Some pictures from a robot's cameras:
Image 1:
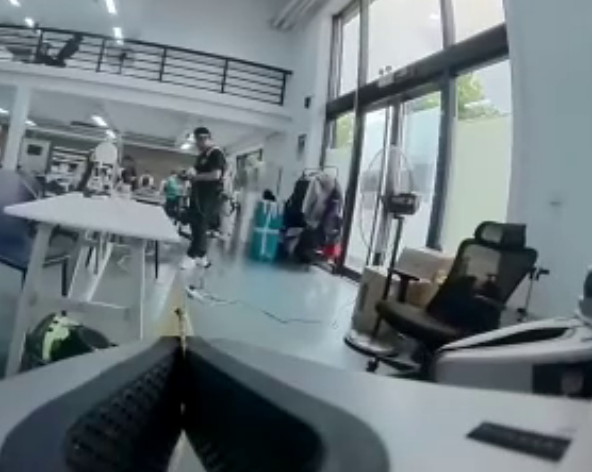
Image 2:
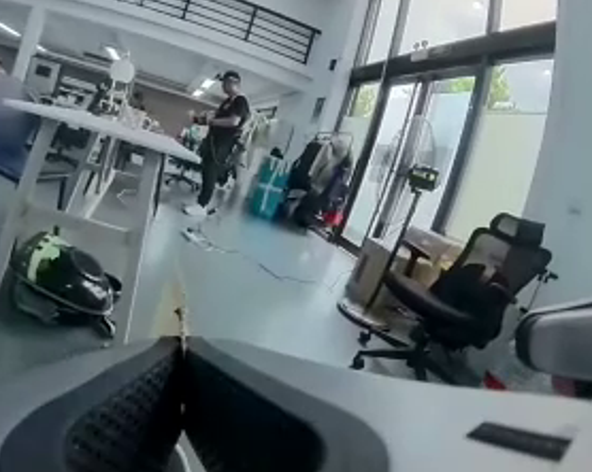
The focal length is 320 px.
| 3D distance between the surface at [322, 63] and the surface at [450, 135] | 2.84 meters |
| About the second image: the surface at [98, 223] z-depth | 0.83 meters |
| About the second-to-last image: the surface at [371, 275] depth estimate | 2.89 meters |
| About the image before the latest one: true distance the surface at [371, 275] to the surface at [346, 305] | 0.57 meters |
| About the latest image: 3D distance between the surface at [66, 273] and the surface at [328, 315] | 1.66 meters |
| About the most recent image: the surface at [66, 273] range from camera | 0.91 meters |
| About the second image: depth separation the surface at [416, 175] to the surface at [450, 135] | 1.12 meters |
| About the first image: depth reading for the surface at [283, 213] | 4.96 meters |
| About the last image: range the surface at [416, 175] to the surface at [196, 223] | 1.85 meters |
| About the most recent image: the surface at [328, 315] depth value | 2.20 meters |
